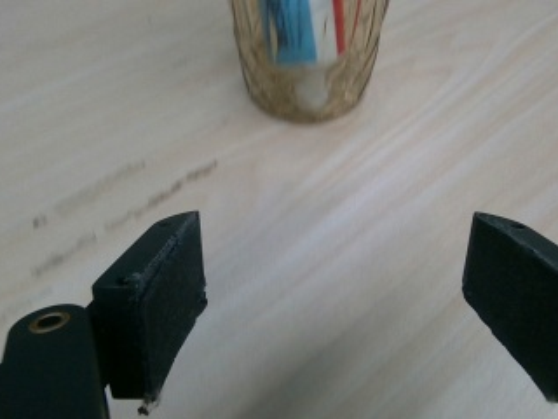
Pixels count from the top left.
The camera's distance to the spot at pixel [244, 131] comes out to 0.20 m.
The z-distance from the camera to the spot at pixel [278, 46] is 0.17 m.
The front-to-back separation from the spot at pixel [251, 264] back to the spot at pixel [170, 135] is 0.04 m.
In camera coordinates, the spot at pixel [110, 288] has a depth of 0.07 m.
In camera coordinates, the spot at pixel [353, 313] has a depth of 0.15 m.
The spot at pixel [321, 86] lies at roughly 0.18 m from the camera.
